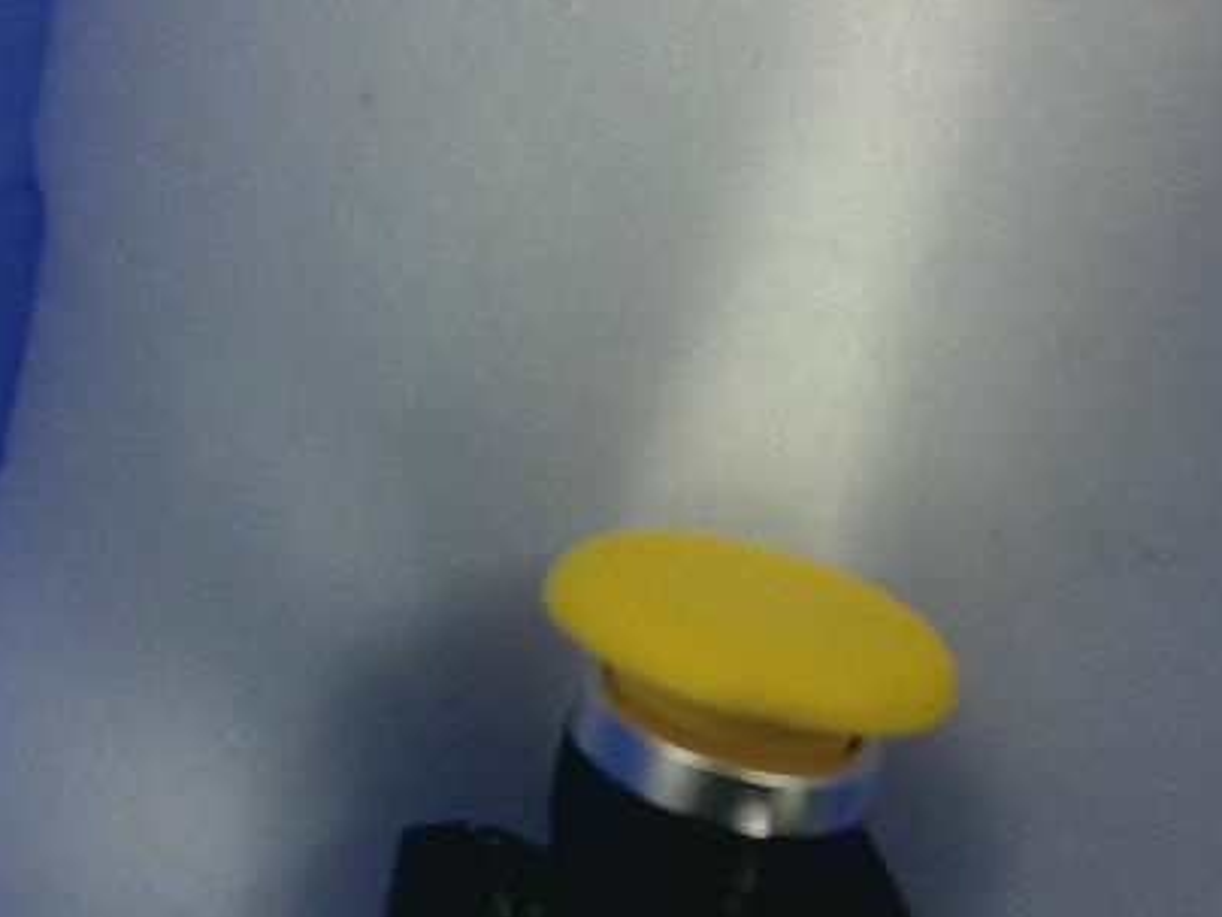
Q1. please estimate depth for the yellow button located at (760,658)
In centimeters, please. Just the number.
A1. 14.3

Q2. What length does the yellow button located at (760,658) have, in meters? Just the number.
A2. 0.044

